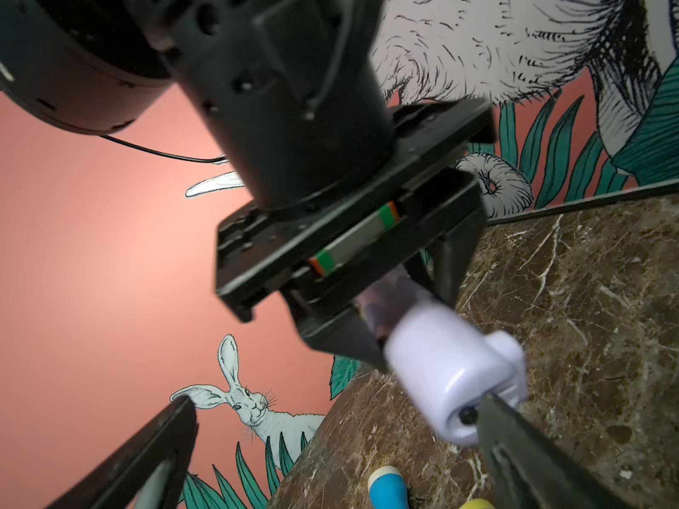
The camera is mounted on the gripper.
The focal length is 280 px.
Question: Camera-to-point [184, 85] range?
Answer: 75mm.

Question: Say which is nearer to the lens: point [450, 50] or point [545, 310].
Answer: Point [545, 310].

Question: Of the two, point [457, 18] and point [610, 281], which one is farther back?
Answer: Point [457, 18].

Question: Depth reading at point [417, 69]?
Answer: 554mm.

